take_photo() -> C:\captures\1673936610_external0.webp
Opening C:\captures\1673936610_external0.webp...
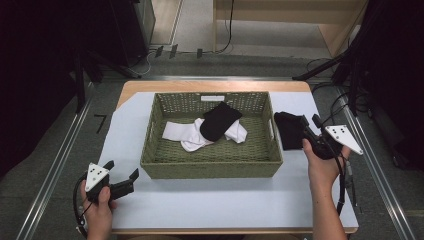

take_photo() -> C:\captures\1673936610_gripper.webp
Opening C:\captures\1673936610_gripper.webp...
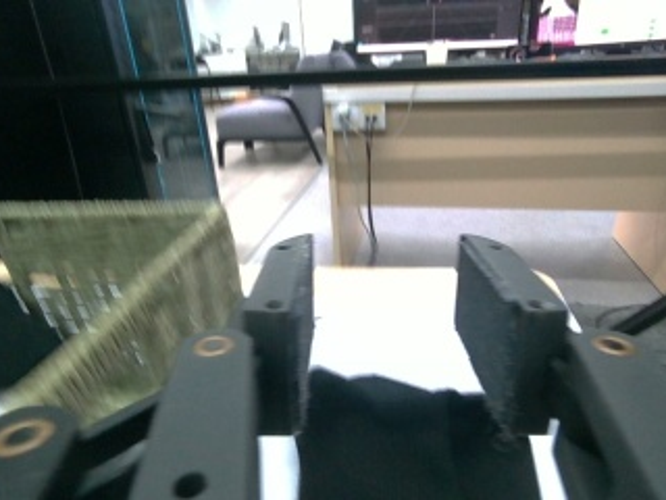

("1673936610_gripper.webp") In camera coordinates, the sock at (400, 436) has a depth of 0.24 metres.
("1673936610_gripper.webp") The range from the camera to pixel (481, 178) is 1.42 metres.
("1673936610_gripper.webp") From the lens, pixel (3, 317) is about 0.26 metres away.
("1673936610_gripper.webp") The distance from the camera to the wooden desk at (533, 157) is 1.37 metres.
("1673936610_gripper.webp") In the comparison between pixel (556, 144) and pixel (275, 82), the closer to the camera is pixel (275, 82).
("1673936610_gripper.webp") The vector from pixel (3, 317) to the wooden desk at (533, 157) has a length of 1.41 metres.
